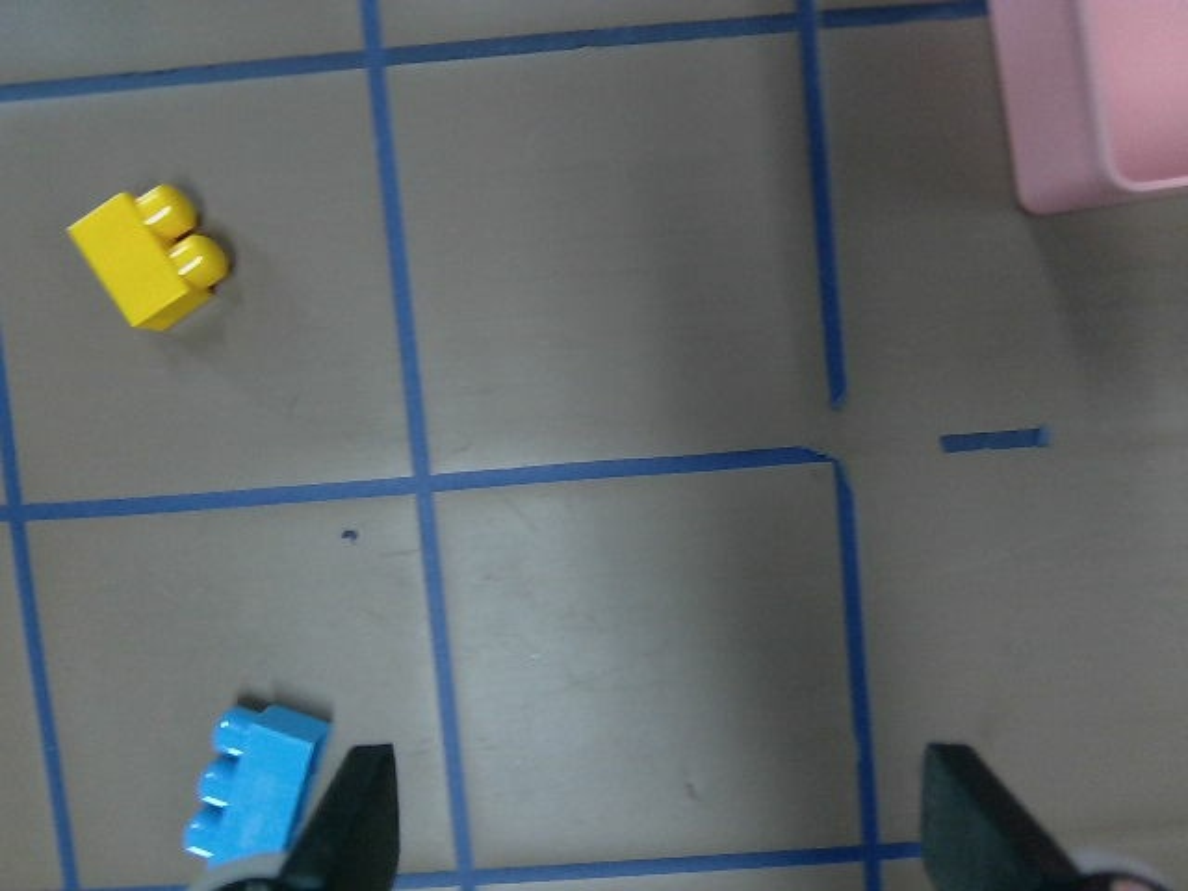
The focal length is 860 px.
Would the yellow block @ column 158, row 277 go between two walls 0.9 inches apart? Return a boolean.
False
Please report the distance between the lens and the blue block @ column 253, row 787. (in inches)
19.2 inches.
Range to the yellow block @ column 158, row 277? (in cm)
45.8 centimetres.
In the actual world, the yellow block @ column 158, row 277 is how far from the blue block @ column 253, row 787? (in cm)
28.8 centimetres.
